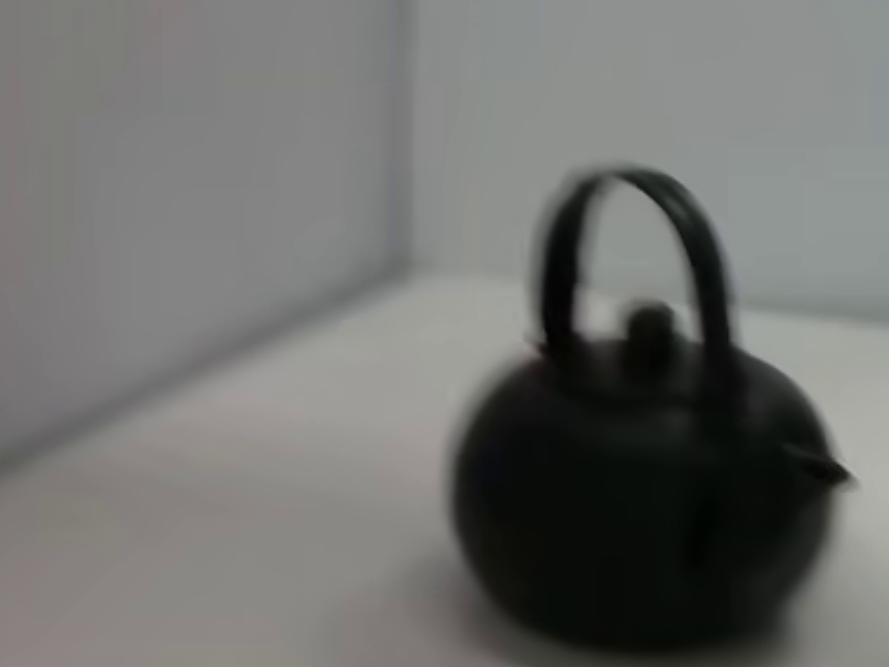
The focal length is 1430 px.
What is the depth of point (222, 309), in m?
0.79
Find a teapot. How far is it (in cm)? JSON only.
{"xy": [647, 477], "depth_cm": 42.8}
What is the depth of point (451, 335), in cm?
76.5
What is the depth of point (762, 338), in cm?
77.1
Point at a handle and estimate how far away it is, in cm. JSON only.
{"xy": [562, 241], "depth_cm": 45.4}
